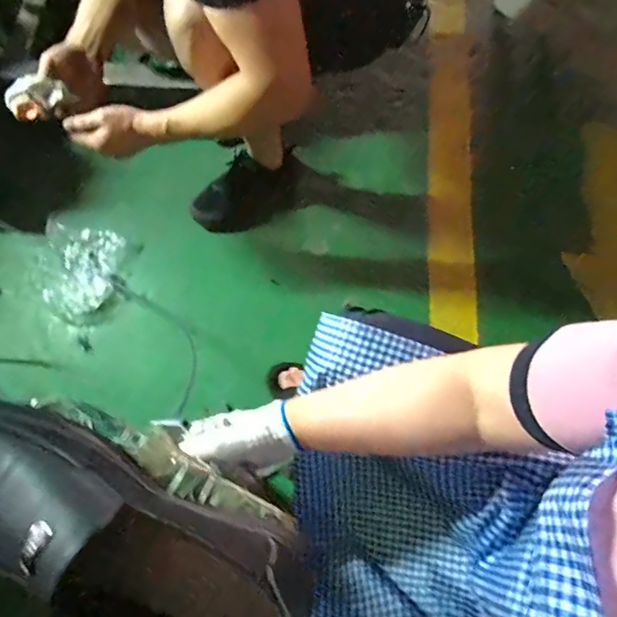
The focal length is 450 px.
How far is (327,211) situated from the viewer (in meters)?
1.213

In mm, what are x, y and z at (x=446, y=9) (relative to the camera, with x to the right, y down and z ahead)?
(446, -968, 1444)

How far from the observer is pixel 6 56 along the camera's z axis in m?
1.157

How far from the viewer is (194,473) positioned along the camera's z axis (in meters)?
0.326

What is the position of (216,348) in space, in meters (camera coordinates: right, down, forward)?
(-0.221, 0.096, 1.069)

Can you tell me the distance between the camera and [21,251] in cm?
109.5

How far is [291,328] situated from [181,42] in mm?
646

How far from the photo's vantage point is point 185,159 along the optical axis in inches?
44.84

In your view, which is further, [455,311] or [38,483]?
[455,311]

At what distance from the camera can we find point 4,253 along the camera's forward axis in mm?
1095

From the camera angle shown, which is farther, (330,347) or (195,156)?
(195,156)

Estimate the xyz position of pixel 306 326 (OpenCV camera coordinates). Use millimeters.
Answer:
(-5, 44, 1102)

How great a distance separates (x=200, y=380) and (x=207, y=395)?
39mm

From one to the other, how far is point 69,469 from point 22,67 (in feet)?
4.390

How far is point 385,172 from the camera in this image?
120.8 cm

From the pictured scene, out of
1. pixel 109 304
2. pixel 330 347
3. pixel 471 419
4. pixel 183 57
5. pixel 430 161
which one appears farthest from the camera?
pixel 430 161

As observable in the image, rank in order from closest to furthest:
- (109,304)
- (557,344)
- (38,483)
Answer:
(38,483), (557,344), (109,304)

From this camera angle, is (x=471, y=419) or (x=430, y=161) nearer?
(x=471, y=419)

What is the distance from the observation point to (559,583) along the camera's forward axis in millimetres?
273

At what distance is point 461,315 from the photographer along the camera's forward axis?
1.094 m

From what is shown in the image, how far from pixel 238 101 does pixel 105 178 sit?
59.4 centimetres

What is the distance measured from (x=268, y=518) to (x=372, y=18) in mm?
1103

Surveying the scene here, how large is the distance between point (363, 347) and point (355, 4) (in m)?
0.889
